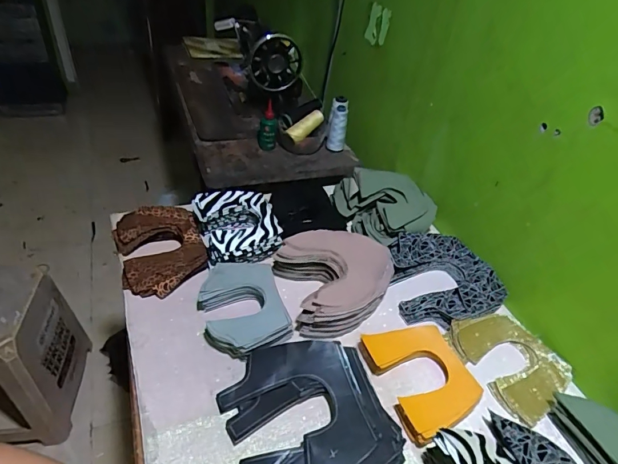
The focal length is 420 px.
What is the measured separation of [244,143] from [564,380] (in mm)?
795

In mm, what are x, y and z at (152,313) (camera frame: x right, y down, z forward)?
(-239, 124, 634)

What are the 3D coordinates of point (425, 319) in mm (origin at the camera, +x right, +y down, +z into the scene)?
(186, 140, 667)

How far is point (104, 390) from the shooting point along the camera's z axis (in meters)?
1.227

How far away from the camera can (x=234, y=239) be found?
0.694 m

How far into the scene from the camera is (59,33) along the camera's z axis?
7.147 ft

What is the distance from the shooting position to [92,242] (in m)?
1.661

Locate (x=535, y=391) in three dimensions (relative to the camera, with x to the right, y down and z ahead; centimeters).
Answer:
(32.2, 22.7, 59.1)

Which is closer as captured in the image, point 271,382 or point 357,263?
point 271,382

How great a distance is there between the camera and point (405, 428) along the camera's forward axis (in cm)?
53.4

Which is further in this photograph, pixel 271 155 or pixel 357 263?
pixel 271 155

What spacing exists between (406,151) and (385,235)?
0.247 metres

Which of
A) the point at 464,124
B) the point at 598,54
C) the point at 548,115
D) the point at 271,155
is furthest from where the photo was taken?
the point at 271,155

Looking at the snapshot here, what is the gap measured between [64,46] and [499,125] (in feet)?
7.751

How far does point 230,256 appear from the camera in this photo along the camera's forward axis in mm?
686

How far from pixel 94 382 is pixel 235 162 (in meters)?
0.809

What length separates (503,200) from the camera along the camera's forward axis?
68.8 centimetres

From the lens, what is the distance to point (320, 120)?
1.006m

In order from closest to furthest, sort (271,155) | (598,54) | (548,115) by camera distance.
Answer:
(598,54) < (548,115) < (271,155)

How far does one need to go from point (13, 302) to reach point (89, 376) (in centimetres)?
36.0

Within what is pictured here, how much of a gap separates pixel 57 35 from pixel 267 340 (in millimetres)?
2336

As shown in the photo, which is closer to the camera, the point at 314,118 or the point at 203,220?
the point at 203,220

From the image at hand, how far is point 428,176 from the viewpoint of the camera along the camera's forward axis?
859 mm
